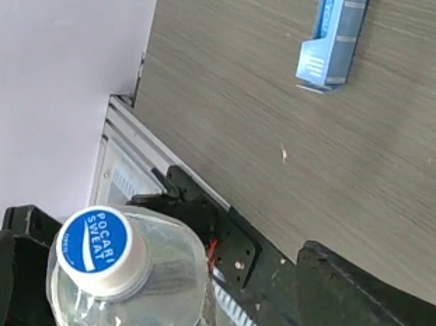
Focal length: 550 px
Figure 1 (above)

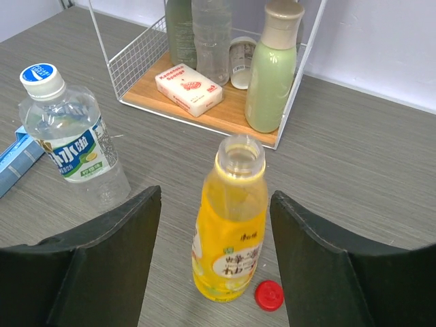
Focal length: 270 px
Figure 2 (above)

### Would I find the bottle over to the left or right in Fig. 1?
Left.

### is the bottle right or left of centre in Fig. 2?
Left.

